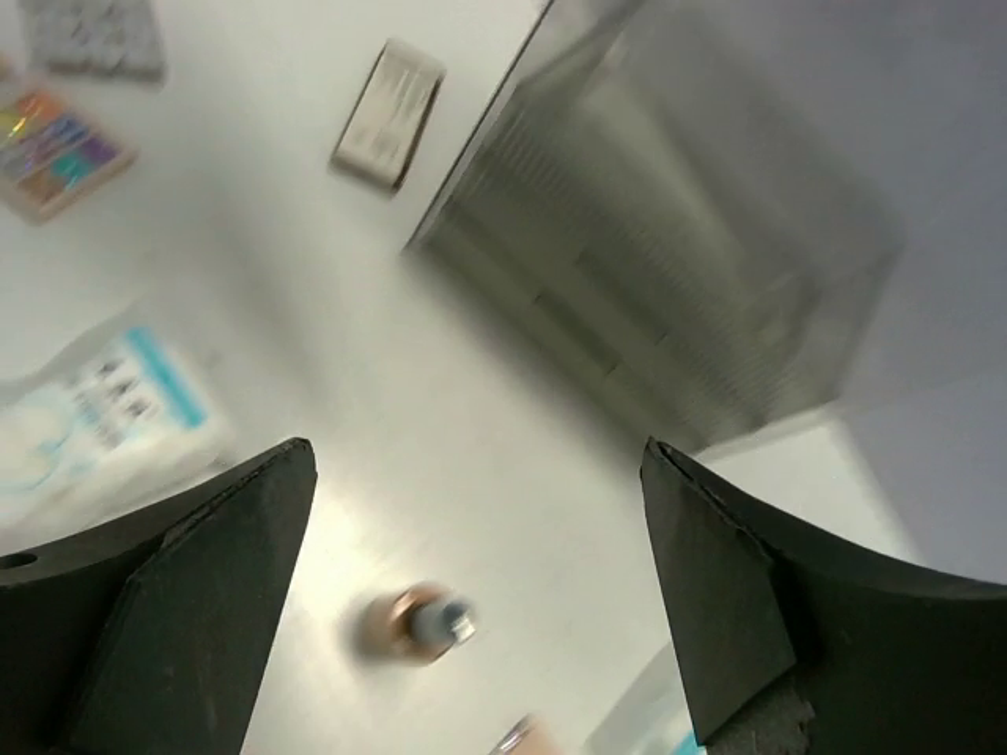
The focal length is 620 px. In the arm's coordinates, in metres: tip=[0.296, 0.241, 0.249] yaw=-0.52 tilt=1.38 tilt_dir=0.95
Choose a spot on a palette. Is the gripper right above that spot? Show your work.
Palette: at (57, 156)
Going straight down, the gripper lands at: (294, 584)
Error right in the picture ≈ -0.171 m
Error up in the picture ≈ 0.221 m
Picture right, in the arm's axes = (cos(yaw), sin(yaw)) = (cos(-0.52), sin(-0.52)) = (0.868, -0.497)
Picture up, in the arm's axes = (-sin(yaw), cos(yaw)) = (0.497, 0.868)
Move = error right * picture right + error up * picture up = -0.171 * (0.868, -0.497) + 0.221 * (0.497, 0.868) = (-0.039, 0.277) m
Goal = tip + move = (0.296, 0.241) + (-0.039, 0.277) = (0.257, 0.518) m
Length of the move = sqrt((-0.039)^2 + 0.277^2) = 0.280 m
Lined up (within 0.02 m)? 0.280 >= 0.02, so no
